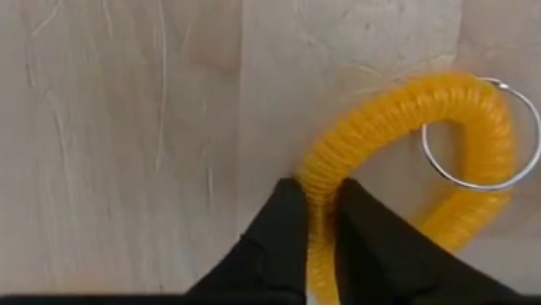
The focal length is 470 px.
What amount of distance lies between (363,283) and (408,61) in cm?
4.2

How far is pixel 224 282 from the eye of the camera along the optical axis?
0.063 metres

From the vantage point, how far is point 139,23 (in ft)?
0.278

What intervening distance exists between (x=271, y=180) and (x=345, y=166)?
1.5 centimetres

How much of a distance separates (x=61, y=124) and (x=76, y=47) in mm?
15

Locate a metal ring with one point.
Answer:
(540,135)

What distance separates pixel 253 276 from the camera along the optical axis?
64 mm

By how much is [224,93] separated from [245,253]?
0.033 m

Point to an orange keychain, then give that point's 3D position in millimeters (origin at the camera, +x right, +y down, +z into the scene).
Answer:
(414, 138), at (29, -3, 94)

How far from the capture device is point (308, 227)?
8.8 cm

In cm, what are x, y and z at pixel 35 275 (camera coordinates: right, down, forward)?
(-5.0, 2.6, 10.0)

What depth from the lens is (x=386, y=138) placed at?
0.092m

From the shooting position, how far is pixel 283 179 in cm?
9.6

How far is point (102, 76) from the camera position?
0.287 feet

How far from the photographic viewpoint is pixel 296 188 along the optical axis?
0.097 meters

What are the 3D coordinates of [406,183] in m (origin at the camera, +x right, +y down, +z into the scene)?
(0.028, 0.006, 0.097)
